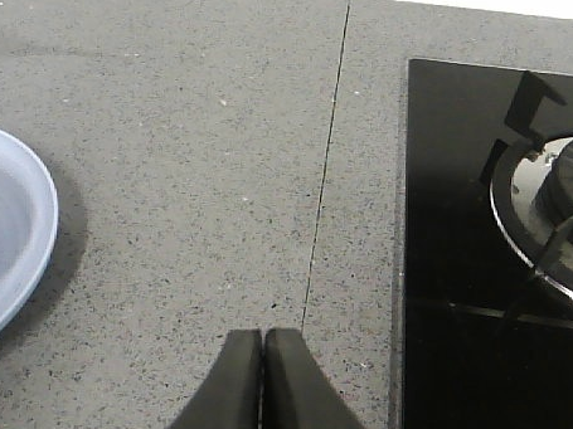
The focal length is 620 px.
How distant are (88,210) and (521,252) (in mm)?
287

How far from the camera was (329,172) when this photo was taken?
451mm

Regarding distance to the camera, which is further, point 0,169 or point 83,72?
point 83,72

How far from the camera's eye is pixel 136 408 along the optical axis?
32.6 cm

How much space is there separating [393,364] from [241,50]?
32.7 cm

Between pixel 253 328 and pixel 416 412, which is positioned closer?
pixel 416 412

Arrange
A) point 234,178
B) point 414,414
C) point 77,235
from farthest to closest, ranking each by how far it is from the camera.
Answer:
1. point 234,178
2. point 77,235
3. point 414,414

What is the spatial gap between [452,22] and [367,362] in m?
0.384

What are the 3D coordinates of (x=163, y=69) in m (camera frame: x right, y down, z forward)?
(-0.106, -0.124, 0.534)

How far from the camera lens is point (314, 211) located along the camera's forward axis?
0.424m

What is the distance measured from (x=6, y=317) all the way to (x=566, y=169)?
14.25 inches

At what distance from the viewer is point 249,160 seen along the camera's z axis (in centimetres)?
45.8

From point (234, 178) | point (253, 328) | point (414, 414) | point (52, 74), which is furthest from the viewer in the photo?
point (52, 74)

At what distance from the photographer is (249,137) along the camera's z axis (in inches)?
18.71

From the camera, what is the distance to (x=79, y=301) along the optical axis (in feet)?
1.214

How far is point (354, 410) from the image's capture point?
0.328 meters

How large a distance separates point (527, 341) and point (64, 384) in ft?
0.860

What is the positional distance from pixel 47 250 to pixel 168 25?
29.7cm

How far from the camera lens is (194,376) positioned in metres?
0.338

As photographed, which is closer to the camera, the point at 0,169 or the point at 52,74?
the point at 0,169

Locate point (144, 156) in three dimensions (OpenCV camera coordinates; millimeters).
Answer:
(-105, -43, 458)

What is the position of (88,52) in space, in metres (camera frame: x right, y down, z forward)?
(-0.175, -0.144, 0.550)

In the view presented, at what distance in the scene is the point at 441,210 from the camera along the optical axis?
1.410 feet
